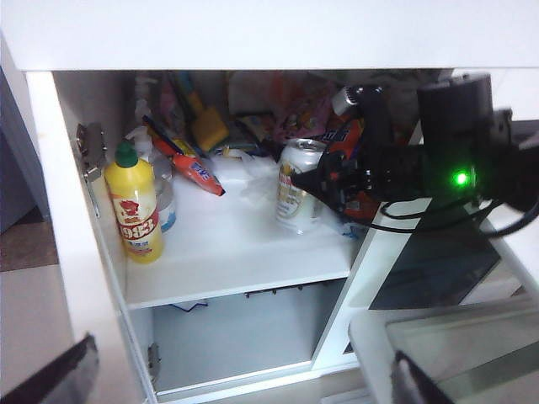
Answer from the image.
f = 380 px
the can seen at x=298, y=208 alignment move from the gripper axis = 1.4 in to the right, 6.8 in down
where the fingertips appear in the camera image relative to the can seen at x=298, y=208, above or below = below
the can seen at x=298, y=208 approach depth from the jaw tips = 14.9 in
